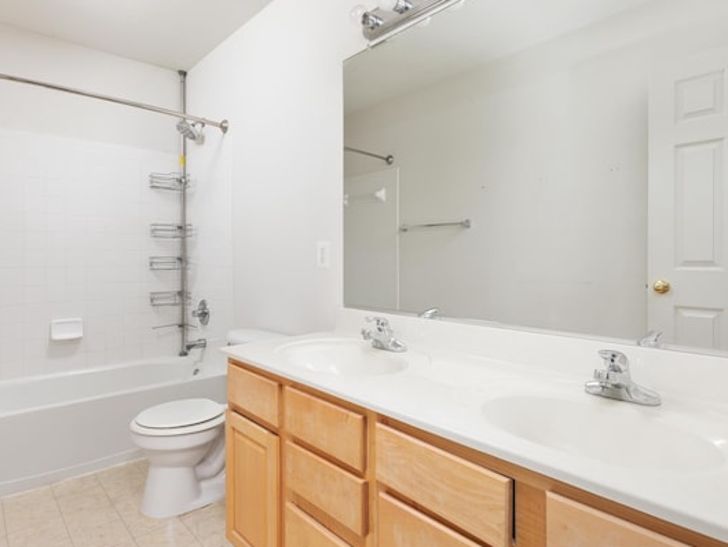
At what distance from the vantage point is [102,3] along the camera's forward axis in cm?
220

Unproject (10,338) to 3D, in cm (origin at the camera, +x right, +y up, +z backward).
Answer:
(-206, -37, -248)

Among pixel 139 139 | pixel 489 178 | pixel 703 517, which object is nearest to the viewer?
pixel 703 517

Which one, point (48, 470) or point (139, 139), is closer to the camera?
point (48, 470)

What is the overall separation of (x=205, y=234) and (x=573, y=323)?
2.40 metres

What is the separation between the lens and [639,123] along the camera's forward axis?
1104mm

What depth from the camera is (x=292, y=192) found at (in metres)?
2.18

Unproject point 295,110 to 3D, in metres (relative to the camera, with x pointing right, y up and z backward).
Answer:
(-0.35, 0.82, -2.13)

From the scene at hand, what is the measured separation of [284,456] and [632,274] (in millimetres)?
1091

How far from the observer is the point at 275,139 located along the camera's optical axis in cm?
227

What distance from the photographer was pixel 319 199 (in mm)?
2013

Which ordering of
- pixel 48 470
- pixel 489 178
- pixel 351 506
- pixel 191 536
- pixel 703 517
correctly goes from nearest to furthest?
pixel 703 517 → pixel 351 506 → pixel 489 178 → pixel 191 536 → pixel 48 470

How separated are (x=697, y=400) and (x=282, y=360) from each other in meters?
1.07

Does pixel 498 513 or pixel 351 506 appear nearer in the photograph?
pixel 498 513

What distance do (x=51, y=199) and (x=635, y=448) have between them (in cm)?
312

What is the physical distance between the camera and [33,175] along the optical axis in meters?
2.54

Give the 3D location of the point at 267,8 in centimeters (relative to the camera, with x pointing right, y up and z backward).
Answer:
(-52, 144, -228)

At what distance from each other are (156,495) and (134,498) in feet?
0.79

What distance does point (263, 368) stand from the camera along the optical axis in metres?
1.34

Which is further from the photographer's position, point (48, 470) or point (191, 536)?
point (48, 470)

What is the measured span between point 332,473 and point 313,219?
1.23m

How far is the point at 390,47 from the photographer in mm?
1678

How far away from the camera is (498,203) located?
55.8 inches
